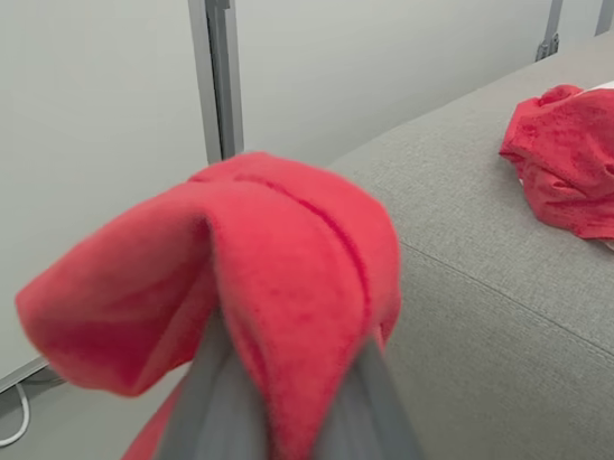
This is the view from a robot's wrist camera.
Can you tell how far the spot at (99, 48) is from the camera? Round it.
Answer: 62 centimetres
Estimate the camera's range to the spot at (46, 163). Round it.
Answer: 63 centimetres
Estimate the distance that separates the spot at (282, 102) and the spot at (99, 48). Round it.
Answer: 32 centimetres
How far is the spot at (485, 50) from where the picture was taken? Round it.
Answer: 126 centimetres
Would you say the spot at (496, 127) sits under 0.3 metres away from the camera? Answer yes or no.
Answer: no
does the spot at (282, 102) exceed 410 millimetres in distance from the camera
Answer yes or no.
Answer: yes
